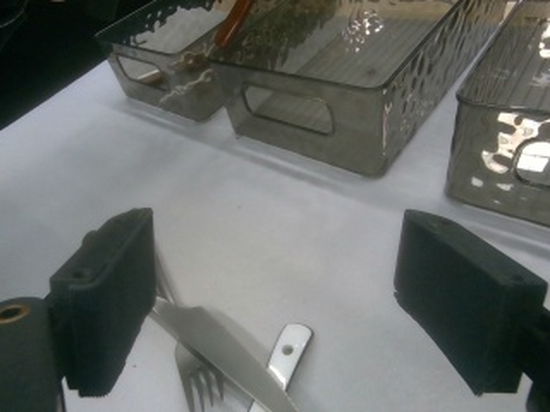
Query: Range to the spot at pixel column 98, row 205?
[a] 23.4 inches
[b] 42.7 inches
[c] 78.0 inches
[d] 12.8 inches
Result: d
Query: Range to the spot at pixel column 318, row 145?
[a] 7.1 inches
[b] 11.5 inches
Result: b
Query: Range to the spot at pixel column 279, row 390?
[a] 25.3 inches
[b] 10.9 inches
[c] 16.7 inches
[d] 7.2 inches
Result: d
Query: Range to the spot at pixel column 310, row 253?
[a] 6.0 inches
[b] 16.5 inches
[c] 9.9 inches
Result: c
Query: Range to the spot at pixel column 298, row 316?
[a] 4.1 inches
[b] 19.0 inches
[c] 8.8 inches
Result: c
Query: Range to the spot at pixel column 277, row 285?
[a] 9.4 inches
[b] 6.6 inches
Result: a
